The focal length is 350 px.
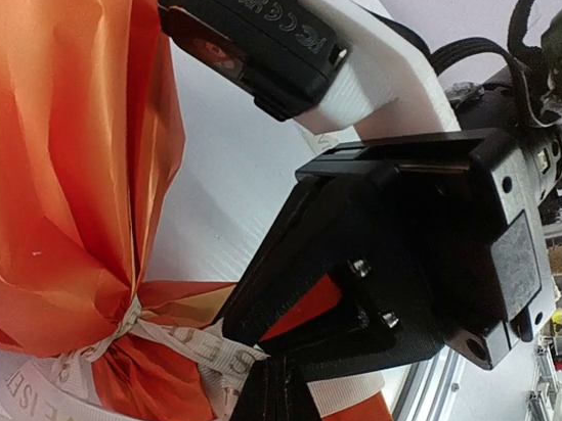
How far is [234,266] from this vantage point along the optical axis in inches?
8.88

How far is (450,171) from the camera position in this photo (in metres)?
0.075

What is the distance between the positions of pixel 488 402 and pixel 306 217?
534mm

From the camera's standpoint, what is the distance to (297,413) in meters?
0.067

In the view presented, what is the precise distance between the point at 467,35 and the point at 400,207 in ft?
1.790

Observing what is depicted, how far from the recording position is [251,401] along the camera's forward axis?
71mm

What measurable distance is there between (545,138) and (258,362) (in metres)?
0.123

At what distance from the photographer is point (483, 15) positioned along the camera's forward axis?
0.430 m

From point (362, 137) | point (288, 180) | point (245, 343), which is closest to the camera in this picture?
point (245, 343)

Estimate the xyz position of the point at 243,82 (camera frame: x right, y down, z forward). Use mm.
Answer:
(-11, -37, 96)

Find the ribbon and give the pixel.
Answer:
(207, 348)

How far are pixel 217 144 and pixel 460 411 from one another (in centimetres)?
42.5

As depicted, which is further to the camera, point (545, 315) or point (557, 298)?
point (557, 298)

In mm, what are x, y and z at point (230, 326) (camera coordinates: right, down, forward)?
(-15, 34, 97)

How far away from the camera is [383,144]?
104mm

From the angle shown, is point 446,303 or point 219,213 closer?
point 446,303

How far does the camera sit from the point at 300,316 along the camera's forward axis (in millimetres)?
118

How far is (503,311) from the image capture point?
75 mm
